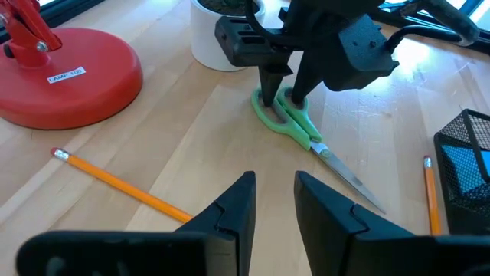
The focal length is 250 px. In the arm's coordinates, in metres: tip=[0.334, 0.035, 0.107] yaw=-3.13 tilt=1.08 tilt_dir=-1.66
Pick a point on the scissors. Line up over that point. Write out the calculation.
Scissors: pixel (295, 122)
Where the gripper would land: (232, 261)
Offset right in the image ≈ 0.066 m
Offset up in the image ≈ 0.152 m
Image right, in the arm's axes = (cos(yaw), sin(yaw)) = (cos(-3.13), sin(-3.13)) = (-1.000, -0.012)
Image up, in the arm's axes = (-sin(yaw), cos(yaw)) = (0.012, -1.000)
Move = offset right × image right + offset up × image up = 0.066 × (-1.000, -0.012) + 0.152 × (0.012, -1.000) = (-0.064, -0.153) m
Goal = tip + move = (0.334, 0.035) + (-0.064, -0.153) = (0.270, -0.118) m
Distance to move = √((-0.064)² + (-0.153)²) = 0.166 m
Already lined up (within 0.02 m)? 0.166 ≥ 0.02, so no
